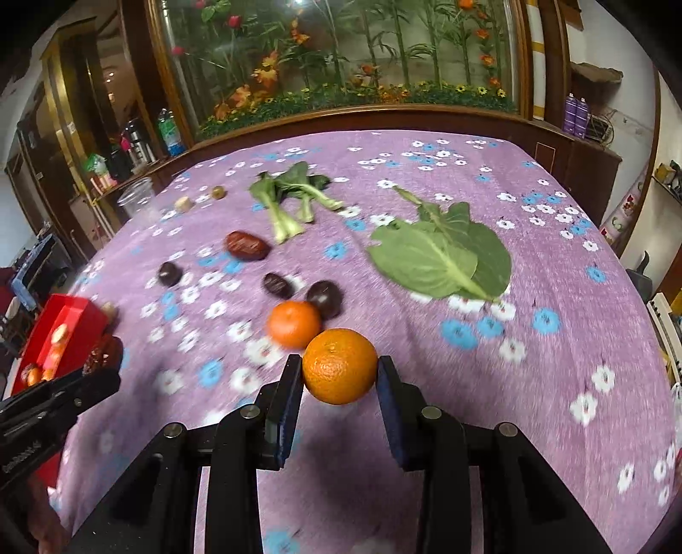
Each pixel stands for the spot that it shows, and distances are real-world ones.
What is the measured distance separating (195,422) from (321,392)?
10.8cm

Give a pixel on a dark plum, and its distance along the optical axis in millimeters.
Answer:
[325, 298], 179 millimeters

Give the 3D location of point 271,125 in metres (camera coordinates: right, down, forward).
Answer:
(-0.319, -0.817, 1.044)

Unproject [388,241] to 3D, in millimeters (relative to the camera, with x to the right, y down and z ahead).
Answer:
(45, -47, 227)

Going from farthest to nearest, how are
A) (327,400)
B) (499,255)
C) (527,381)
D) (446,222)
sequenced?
(446,222) > (499,255) > (527,381) > (327,400)

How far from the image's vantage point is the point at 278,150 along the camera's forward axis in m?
0.525

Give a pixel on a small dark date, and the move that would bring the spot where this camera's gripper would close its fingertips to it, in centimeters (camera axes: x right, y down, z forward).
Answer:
(277, 285), offset (-4.8, -4.3, 7.1)

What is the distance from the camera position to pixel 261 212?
1.044 feet

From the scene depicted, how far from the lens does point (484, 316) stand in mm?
168

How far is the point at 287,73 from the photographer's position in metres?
0.908

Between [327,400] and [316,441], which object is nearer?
[327,400]

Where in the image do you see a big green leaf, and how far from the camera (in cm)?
(443, 256), 19.5 cm

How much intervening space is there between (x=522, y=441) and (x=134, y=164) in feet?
6.780

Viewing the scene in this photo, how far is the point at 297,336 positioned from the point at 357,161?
347 mm

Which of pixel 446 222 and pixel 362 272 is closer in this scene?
pixel 362 272

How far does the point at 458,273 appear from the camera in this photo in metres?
0.187

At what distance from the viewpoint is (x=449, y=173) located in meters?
0.331

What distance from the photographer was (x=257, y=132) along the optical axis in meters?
1.087

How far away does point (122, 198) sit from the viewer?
0.347m

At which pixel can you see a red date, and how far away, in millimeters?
(247, 246), 240 millimeters

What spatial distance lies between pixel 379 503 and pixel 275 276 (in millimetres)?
174
